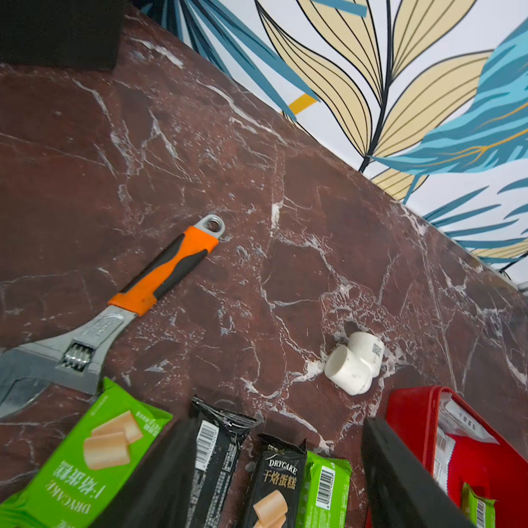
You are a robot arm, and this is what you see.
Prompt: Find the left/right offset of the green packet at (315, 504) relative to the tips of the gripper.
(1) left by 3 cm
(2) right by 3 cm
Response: 2

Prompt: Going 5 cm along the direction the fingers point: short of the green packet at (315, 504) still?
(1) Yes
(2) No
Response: 1

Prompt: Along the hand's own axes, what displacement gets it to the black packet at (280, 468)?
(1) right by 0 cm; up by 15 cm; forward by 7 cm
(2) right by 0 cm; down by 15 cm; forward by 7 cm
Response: 2

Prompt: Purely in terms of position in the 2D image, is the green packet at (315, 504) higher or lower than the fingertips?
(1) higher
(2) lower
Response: 2

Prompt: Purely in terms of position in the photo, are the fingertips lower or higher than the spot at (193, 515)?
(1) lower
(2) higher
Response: 2

